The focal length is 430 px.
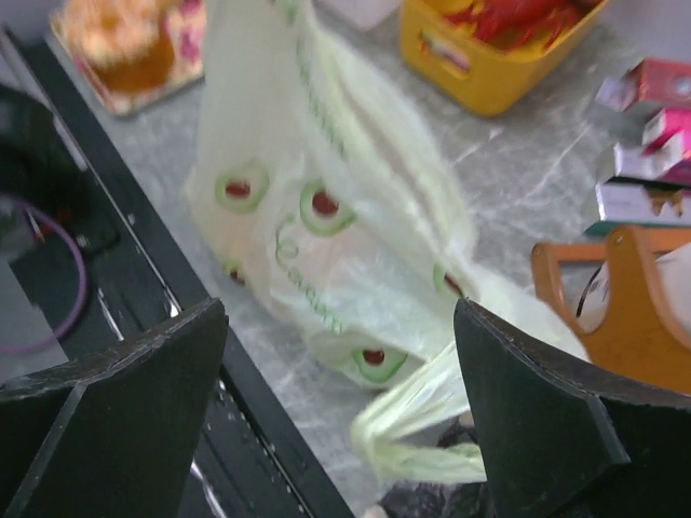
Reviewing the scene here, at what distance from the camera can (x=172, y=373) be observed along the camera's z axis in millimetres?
106

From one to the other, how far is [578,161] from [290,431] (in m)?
0.48

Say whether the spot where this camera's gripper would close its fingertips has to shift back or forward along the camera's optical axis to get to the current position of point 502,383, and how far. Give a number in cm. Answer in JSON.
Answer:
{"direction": "back", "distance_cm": 4.8}

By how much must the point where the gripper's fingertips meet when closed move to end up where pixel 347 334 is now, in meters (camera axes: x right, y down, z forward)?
(0.000, 0.042, 0.185)

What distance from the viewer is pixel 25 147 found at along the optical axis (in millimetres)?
398

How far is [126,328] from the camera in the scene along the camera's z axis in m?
0.46

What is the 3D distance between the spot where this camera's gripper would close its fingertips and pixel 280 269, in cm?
20.1

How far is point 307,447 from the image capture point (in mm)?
427

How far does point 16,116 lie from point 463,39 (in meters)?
0.46

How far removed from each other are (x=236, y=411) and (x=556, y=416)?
0.41m

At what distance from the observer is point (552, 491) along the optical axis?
7.6 cm

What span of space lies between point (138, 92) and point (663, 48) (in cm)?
74.6

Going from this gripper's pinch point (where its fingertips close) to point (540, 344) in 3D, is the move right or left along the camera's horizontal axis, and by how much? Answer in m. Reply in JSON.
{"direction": "right", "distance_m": 0.050}

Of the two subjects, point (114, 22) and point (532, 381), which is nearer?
point (532, 381)

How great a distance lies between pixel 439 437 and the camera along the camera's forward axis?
1.397 ft

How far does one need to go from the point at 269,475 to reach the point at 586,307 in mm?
353

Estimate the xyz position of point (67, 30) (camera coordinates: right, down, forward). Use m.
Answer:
(-0.341, -0.270, 0.501)

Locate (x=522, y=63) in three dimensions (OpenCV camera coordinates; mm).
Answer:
(186, -214, 466)

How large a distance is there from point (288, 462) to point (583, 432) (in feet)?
1.34

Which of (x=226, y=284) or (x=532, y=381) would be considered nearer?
(x=532, y=381)

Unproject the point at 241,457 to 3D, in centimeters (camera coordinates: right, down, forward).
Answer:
(-11.1, 19.8, 41.7)

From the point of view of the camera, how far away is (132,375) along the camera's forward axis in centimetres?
8.7

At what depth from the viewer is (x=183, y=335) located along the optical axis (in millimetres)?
112

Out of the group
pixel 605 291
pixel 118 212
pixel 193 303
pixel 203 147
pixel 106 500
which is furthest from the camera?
pixel 118 212

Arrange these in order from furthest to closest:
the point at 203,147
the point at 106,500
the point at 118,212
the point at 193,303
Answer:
the point at 118,212 → the point at 193,303 → the point at 203,147 → the point at 106,500

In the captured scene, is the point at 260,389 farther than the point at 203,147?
Yes

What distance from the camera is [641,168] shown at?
50.4 centimetres
